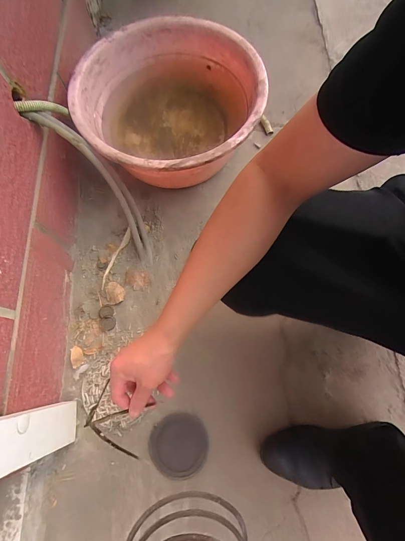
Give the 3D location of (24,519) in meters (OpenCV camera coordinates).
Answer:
(-0.321, 0.450, 0.528)

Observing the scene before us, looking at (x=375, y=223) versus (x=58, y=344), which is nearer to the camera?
(x=375, y=223)

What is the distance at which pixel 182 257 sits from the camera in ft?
2.50

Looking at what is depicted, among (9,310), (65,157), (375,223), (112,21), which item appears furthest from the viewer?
(112,21)

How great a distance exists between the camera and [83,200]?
796mm

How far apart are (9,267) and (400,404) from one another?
0.83 metres

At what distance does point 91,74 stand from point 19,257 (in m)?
0.49

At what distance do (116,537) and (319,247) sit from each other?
0.67 m

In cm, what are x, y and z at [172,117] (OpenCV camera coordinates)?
(-8.5, -43.1, 82.3)

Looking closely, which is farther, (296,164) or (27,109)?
(27,109)

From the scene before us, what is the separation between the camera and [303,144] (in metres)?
0.30

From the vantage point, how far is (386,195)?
390 mm

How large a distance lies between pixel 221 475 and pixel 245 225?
540 mm

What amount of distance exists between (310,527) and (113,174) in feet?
2.74

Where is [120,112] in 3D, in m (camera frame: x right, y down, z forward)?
(-0.220, -0.423, 0.783)

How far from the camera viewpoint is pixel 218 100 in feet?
2.75

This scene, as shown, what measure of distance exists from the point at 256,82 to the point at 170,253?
18.20 inches

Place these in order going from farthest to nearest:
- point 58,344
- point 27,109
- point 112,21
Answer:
point 112,21 > point 58,344 > point 27,109

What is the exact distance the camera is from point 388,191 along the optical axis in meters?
0.39

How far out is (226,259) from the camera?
1.247 ft

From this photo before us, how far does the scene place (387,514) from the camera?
1.262 feet

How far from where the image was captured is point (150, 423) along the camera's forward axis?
0.63 metres

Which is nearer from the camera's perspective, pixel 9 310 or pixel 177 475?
pixel 9 310
